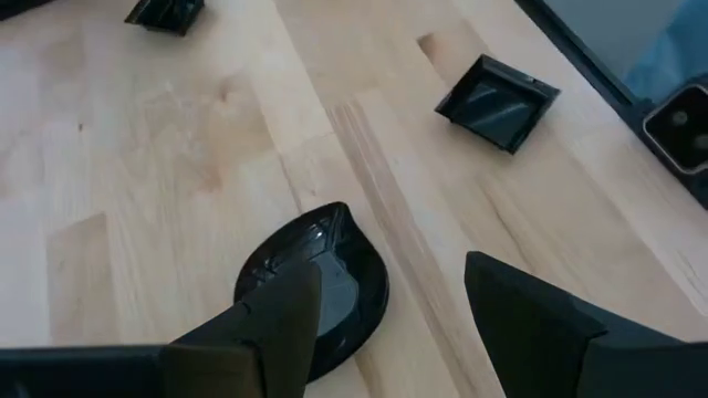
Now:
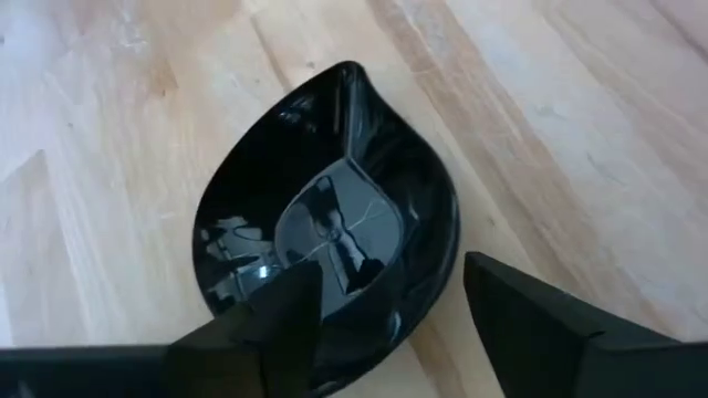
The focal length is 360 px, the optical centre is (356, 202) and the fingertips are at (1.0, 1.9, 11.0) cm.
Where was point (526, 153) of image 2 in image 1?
[426, 262]
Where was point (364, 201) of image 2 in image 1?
[338, 277]
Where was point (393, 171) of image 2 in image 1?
[356, 263]
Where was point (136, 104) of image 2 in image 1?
[189, 194]
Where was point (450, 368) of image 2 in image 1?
[377, 378]
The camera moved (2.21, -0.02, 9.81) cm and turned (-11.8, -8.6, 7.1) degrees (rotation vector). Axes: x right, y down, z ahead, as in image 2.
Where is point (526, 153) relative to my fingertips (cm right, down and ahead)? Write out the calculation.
In image 1: (426, 262)
Lens distortion: small
Without the rotation = (426, 262) rotated by (11.8, 8.6, -7.1) degrees = (486, 175)
Shift in x = 486 - 526 = -40 px
Pixels from centre = 486 - 356 = 130 px
Depth = (focal length * move right - pixels from centre * move ahead) / shift = (360 * 2.21 - 130 * 9.81) / (-40) = (795.6 - 1275.3) / (-40) = -479.7 / (-40) = 12.0 cm
Right of the camera = (x - centre x) * depth / focal length = (526 - 356) * 12.0 / 360 = 5.7 cm
Down from the camera = (y - centre y) * depth / focal length = (153 - 202) * 12.0 / 360 = -1.6 cm
Offset = (right, down, depth) - fingertips = (5.7, -1.6, 12.0) - (1.0, 1.9, 11.0) = (4.7, -3.5, 1.0) cm
If I closed now, would that point be between the fingertips? no
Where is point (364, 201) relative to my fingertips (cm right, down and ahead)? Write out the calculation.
In image 1: (338, 277)
Lens distortion: small
Without the rotation = (338, 277) rotated by (11.8, 8.6, -7.1) degrees = (397, 200)
Shift in x = 397 - 364 = 33 px
Pixels from centre = 397 - 356 = 41 px
Depth = (focal length * move right - pixels from centre * move ahead) / shift = (360 * 2.21 - 41 * 9.81) / 33 = (795.6 - 402.21) / 33 = 393.39 / 33 = 11.9 cm
Right of the camera = (x - centre x) * depth / focal length = (364 - 356) * 11.9 / 360 = 0.3 cm
Down from the camera = (y - centre y) * depth / focal length = (201 - 202) * 11.9 / 360 = 0.0 cm
Offset = (right, down, depth) - fingertips = (0.3, 0.0, 11.9) - (1.0, 1.9, 11.0) = (-0.7, -1.9, 0.9) cm
If I closed now, would that point be between the fingertips? no
